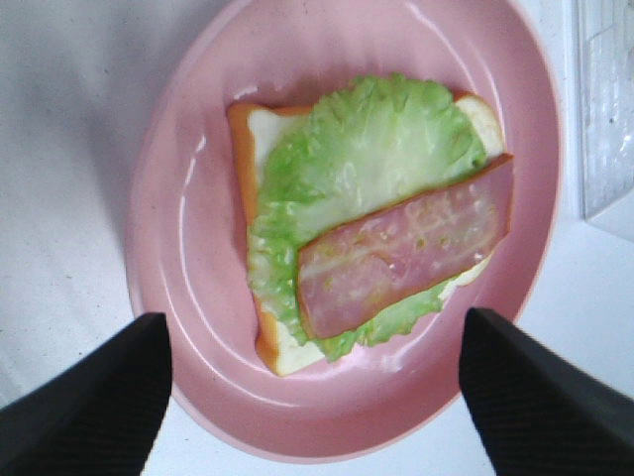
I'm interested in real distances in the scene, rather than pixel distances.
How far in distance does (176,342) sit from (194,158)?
0.069 metres

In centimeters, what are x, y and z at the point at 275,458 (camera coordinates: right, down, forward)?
(-1.6, 9.8, 19.9)

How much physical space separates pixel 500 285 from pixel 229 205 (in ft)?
0.514

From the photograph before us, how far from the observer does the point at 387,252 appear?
0.658 feet

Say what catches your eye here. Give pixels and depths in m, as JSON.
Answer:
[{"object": "plate", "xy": [187, 249], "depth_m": 0.188}, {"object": "lettuce", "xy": [366, 149], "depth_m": 0.186}, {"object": "bacon", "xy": [400, 249], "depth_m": 0.203}]

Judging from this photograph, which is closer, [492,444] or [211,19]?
[492,444]

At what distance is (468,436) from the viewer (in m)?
0.320

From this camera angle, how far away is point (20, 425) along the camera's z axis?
0.071 m

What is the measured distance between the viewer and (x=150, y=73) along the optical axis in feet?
0.556

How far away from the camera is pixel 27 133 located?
0.514ft

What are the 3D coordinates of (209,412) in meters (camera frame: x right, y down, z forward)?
(-0.039, 0.073, 0.184)

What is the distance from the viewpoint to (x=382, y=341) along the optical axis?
22.4cm

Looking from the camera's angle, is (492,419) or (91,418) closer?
(91,418)

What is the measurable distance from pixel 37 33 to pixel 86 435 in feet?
0.412

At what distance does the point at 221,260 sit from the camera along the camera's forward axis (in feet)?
0.646

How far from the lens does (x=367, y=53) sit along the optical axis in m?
0.204

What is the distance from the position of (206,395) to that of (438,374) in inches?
4.88

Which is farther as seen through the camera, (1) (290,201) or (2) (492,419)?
(1) (290,201)
